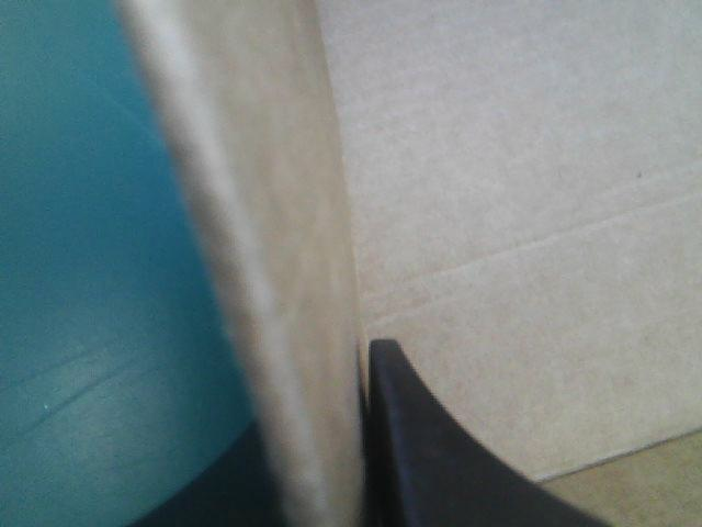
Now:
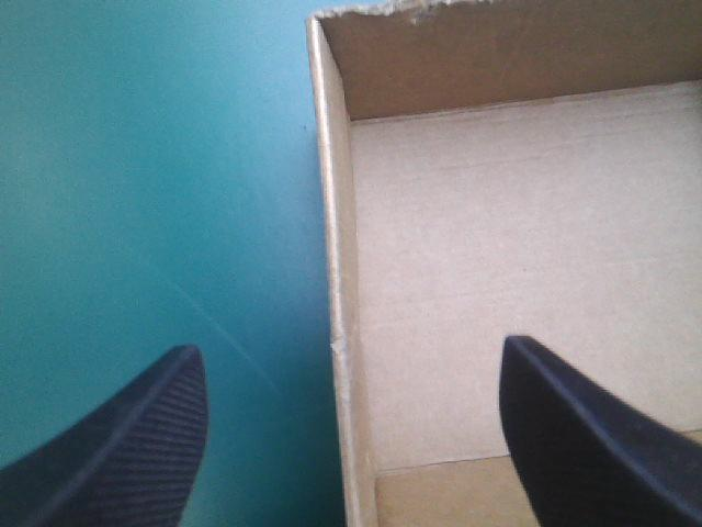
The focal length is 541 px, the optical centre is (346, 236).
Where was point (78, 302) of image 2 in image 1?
out of view
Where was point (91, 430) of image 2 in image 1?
on the gripper
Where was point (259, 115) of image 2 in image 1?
out of view
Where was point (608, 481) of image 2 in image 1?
on the gripper
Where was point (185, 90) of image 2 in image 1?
out of view
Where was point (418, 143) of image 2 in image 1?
out of view
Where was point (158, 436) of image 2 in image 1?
on the gripper
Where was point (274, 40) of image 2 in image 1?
out of view
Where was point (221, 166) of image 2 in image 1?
out of view
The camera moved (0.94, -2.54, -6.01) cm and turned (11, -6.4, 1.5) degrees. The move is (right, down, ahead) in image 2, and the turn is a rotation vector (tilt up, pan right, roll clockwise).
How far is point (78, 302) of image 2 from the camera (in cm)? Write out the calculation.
Same point in image 1: out of view, so can't triangulate
Depth by eye ≈ 27.7 cm
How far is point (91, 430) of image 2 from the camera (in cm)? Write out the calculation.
Same point in image 1: it moves with the camera, so can't triangulate
Depth by eye ≈ 8.4 cm
